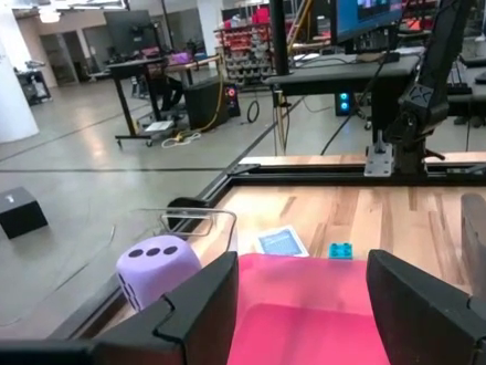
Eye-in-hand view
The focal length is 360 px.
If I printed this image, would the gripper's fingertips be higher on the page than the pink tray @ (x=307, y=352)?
yes
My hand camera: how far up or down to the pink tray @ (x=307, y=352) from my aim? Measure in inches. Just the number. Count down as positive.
8.4
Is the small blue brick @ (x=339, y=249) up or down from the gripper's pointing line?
down
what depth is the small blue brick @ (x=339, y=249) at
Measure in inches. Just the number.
19.0
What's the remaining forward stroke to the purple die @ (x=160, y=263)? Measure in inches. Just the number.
10.0
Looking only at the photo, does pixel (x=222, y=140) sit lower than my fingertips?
no
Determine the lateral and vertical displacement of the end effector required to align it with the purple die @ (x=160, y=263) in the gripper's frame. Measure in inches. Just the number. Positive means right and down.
-5.4, 5.7
